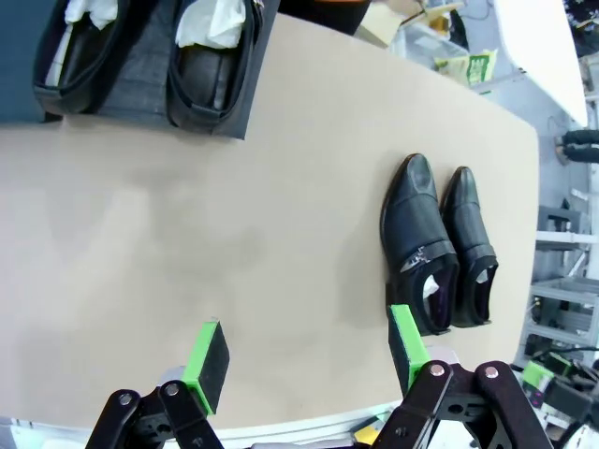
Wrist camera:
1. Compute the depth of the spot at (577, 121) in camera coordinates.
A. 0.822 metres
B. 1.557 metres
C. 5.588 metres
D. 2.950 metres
A.
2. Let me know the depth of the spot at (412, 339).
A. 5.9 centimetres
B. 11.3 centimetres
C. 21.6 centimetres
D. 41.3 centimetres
B.
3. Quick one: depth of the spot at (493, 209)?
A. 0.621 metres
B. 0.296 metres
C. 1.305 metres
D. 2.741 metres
A.
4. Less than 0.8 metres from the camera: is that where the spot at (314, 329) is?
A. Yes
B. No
A.
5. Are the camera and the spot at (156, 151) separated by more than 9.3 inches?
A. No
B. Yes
B.
